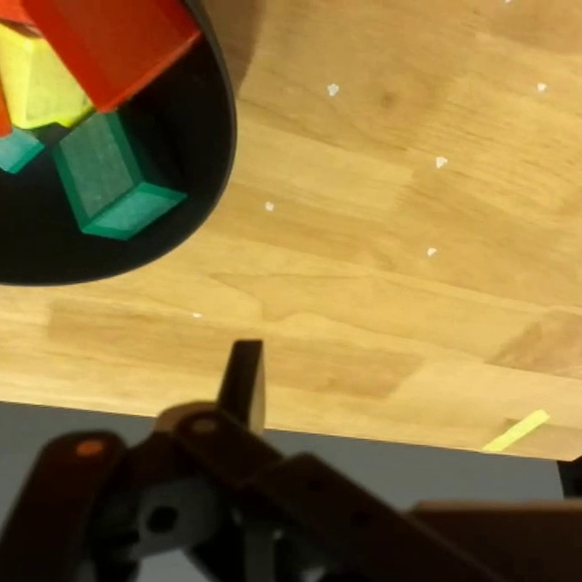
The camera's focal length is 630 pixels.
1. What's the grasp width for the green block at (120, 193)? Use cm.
3.5
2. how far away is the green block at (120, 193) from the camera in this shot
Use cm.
24.0
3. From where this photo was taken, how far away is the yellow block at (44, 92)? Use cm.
22.1
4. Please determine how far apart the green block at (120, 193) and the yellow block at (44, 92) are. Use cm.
4.3
